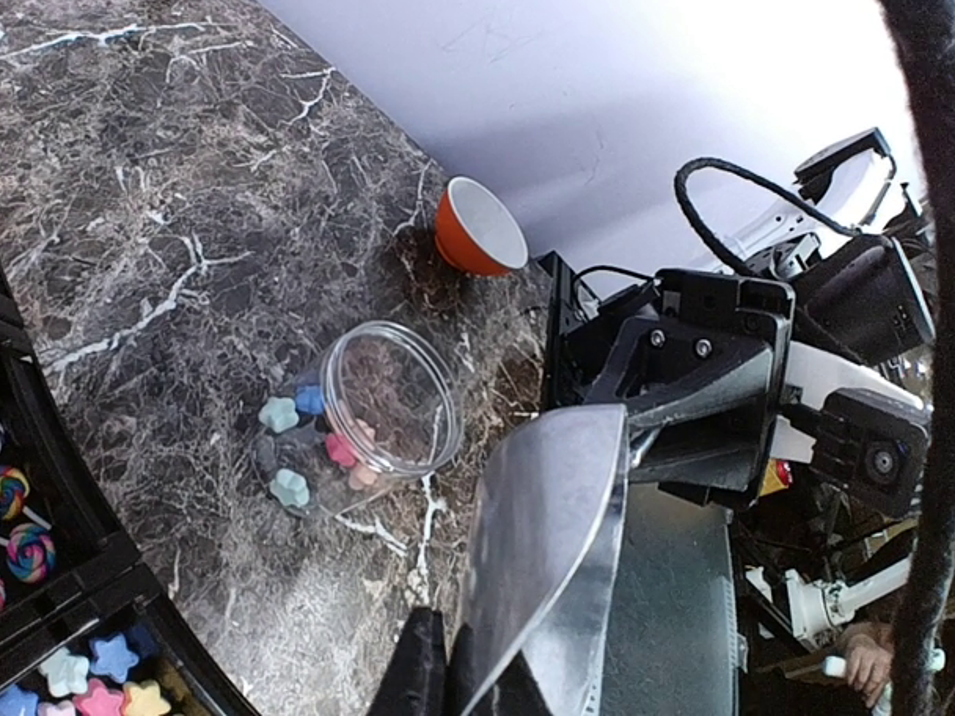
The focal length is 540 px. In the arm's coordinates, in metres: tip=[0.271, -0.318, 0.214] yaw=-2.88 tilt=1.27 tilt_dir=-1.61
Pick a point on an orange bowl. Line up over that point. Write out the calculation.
Orange bowl: at (478, 248)
Spot straight below the gripper: (458, 627)
Offset right in the picture ~ 0.171 m
Offset up in the picture ~ 0.388 m
Picture right, in the arm's axes = (cos(yaw), sin(yaw)) = (cos(-2.88), sin(-2.88)) = (-0.966, -0.259)
Picture up, in the arm's axes = (-sin(yaw), cos(yaw)) = (0.259, -0.966)
Move = offset right * picture right + offset up * picture up = 0.171 * (-0.966, -0.259) + 0.388 * (0.259, -0.966) = (-0.065, -0.419) m
New position = tip + move = (0.271, -0.318) + (-0.065, -0.419) = (0.206, -0.737) m
Length of the move = sqrt((-0.065)**2 + (-0.419)**2) = 0.424 m
Already lined up (within 0.02 m)? 0.424 >= 0.02, so no
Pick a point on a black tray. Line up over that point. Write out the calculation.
Black tray: at (132, 606)
Spot straight below the gripper: (458, 627)
Offset right in the picture ~ -0.028 m
Offset up in the picture ~ 0.015 m
Picture right, in the arm's axes = (cos(yaw), sin(yaw)) = (cos(-2.88), sin(-2.88)) = (-0.966, -0.259)
Picture up, in the arm's axes = (-sin(yaw), cos(yaw)) = (0.259, -0.966)
Move = offset right * picture right + offset up * picture up = -0.028 * (-0.966, -0.259) + 0.015 * (0.259, -0.966) = (0.031, -0.007) m
New position = tip + move = (0.271, -0.318) + (0.031, -0.007) = (0.302, -0.325) m
Length of the move = sqrt(0.031**2 + (-0.007)**2) = 0.032 m
Already lined up (within 0.02 m)? 0.032 >= 0.02, so no
